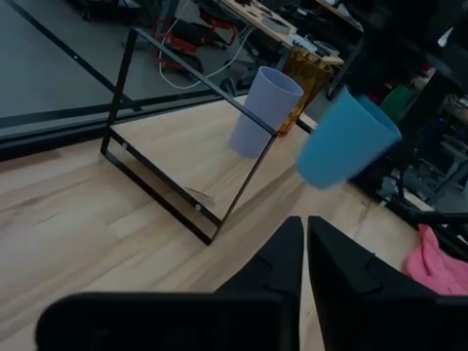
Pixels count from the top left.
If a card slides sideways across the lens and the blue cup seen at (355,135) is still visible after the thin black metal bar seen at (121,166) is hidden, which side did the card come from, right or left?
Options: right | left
left
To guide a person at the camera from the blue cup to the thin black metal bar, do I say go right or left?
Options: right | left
left
